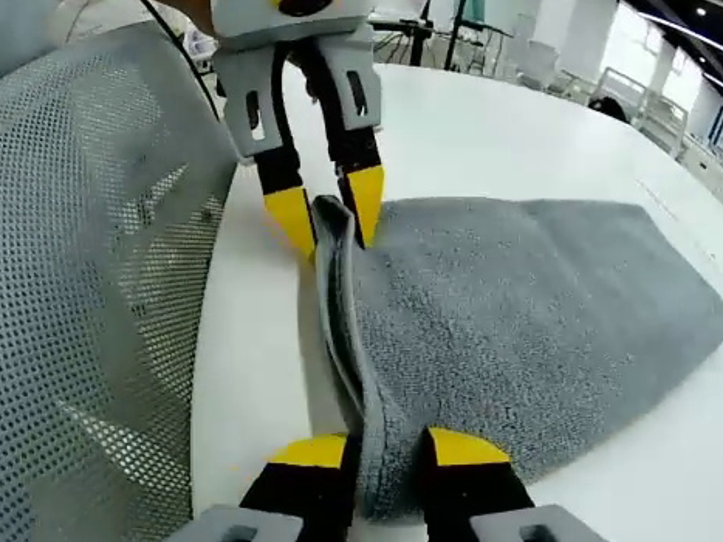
Along the camera's viewing axis, pixel x=491, y=465 is 0.08 metres out.
Going straight from pixel x=192, y=245 to pixel x=606, y=84 covers 3.33 metres.
In this image, the depth of pixel x=606, y=84 is roughly 1.96 metres.
Of the two, pixel x=192, y=245 and pixel x=155, y=443, the one nearest the camera is pixel x=155, y=443.
Between pixel x=630, y=243 and pixel x=352, y=536, the one lying at greater depth is pixel x=630, y=243.
The distance from pixel x=167, y=432 to pixel x=491, y=465 is 0.12 metres.
The range from the camera to pixel x=167, y=432 is 0.11 metres.
